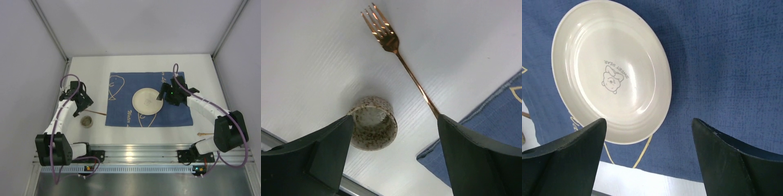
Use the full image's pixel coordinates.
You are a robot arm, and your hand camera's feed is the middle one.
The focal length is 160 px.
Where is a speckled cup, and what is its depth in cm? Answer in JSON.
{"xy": [373, 127], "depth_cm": 24.7}
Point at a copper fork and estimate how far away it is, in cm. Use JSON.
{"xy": [395, 45], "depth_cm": 20.4}
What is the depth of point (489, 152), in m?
0.07
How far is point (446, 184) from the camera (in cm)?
30.6
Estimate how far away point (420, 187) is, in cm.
30.8
